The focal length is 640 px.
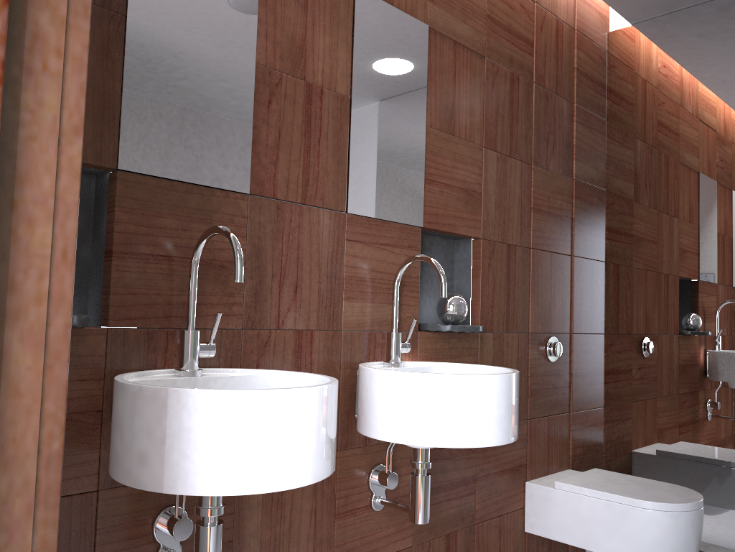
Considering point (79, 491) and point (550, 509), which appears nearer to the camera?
point (79, 491)

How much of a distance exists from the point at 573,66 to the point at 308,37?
145 centimetres

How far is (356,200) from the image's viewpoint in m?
1.75

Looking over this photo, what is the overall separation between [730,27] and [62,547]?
2.83 metres

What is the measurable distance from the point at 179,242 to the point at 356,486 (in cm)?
83

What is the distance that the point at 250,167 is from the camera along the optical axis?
4.96 ft

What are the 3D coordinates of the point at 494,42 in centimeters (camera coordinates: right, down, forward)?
(45, -83, 226)

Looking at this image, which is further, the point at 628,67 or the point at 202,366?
the point at 628,67

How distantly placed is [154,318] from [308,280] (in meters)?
0.42

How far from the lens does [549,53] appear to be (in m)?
2.52

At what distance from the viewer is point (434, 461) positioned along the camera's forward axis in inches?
77.5

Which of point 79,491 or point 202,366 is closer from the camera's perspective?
point 79,491

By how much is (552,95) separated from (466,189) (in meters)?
0.71

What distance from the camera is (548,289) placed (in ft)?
8.10

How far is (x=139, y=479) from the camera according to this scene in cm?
103

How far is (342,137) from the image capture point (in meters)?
1.72

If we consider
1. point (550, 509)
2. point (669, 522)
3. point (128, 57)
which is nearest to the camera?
point (128, 57)

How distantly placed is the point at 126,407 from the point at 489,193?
1.50 m

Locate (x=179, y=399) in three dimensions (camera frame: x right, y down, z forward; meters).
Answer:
(-0.30, 0.20, 1.01)

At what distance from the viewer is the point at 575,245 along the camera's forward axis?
8.60ft

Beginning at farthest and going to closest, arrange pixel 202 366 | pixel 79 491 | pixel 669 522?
pixel 669 522, pixel 202 366, pixel 79 491

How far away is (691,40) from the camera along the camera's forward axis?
2.63 meters

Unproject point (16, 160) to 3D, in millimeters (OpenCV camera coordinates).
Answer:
(-299, -98, 543)
